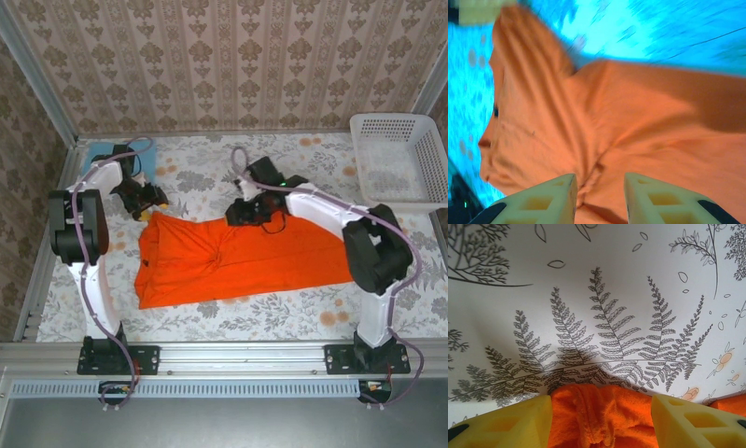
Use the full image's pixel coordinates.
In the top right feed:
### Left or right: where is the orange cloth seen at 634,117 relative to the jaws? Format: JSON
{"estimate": "right"}

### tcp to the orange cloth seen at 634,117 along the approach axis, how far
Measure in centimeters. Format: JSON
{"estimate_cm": 8.0}

